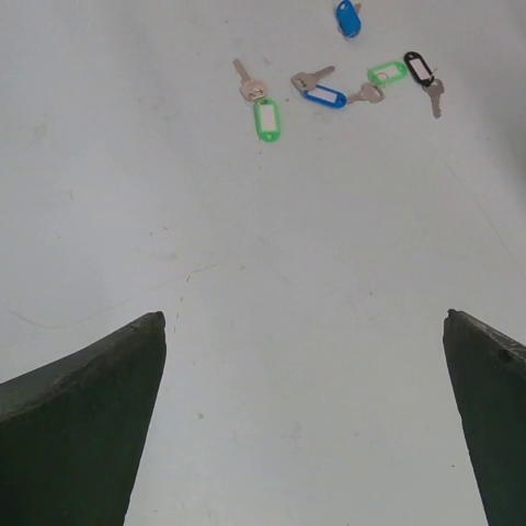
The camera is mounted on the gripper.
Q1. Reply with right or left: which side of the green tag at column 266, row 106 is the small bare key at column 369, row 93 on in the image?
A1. Right

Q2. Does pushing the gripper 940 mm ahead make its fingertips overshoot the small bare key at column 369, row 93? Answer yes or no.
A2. Yes

